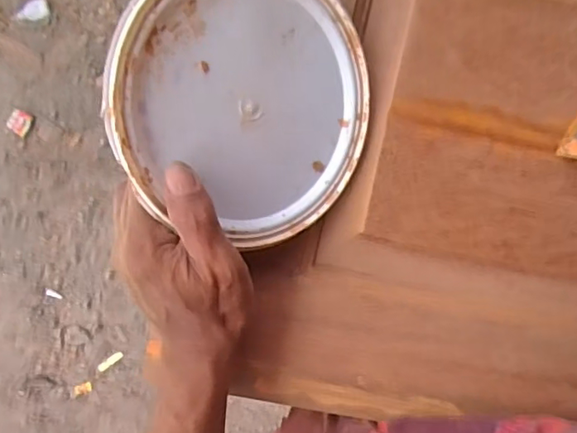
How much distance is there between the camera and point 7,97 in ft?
3.842

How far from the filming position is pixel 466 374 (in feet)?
1.387

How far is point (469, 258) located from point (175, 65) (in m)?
0.248

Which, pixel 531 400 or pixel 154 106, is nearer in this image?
pixel 154 106

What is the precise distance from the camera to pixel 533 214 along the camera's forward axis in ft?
1.362

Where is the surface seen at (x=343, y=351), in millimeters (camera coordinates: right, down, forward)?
(40, 100, 418)

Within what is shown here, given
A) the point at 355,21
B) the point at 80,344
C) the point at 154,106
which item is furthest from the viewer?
the point at 80,344

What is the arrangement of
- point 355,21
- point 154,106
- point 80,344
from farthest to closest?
point 80,344
point 355,21
point 154,106

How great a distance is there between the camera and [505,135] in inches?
16.03

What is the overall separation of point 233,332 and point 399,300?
0.132 m

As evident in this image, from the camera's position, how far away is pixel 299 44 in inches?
14.62

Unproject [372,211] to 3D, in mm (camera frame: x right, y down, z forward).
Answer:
(62, -4, 414)

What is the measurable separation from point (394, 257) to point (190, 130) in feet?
0.574

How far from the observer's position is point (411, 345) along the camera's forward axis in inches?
16.49

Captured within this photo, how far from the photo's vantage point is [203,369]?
0.351m

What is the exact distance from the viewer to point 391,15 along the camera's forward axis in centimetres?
39.9

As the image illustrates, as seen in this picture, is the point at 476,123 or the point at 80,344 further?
the point at 80,344

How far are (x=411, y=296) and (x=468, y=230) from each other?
64 mm

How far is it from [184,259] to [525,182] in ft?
0.824

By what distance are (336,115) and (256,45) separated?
7.6 centimetres

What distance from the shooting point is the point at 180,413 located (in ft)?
1.128

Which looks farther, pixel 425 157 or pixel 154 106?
pixel 425 157

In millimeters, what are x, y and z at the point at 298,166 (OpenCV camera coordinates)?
(7, -34, 390)
